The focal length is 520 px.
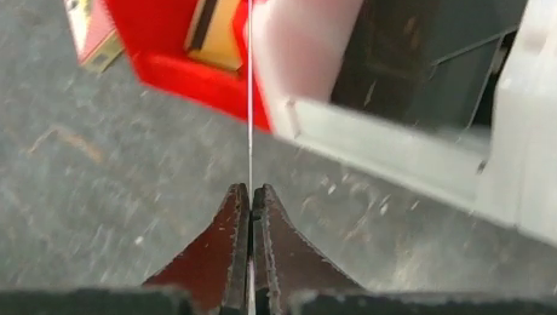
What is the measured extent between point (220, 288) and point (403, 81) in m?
0.192

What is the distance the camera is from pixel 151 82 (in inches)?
12.94

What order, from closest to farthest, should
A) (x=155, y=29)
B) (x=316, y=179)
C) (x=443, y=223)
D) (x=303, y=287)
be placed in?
1. (x=303, y=287)
2. (x=443, y=223)
3. (x=316, y=179)
4. (x=155, y=29)

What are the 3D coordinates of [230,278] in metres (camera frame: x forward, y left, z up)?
(0.083, 0.008, -0.019)

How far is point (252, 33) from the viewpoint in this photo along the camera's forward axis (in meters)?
0.227

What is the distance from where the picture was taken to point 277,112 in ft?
0.830

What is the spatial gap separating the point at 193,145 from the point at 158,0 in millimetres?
95

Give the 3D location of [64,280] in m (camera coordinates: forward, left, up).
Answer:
(0.399, 0.165, -0.094)

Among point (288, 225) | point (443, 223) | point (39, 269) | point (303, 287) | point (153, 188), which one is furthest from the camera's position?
point (39, 269)

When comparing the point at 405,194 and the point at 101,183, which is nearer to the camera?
the point at 405,194

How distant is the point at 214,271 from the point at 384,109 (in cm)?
18.1

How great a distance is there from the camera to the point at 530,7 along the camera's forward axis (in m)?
0.161

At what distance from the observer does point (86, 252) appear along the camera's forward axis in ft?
1.279

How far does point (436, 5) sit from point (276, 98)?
0.285 ft

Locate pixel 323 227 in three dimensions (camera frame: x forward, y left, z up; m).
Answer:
(0.280, -0.024, -0.037)

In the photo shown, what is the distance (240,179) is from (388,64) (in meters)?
0.114

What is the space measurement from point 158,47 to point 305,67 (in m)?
0.121

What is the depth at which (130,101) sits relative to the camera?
1.278ft

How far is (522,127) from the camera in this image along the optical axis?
16.7 cm

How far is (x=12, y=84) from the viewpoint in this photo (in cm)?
49.8

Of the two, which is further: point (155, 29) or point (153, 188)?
point (153, 188)

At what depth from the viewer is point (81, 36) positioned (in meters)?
0.407
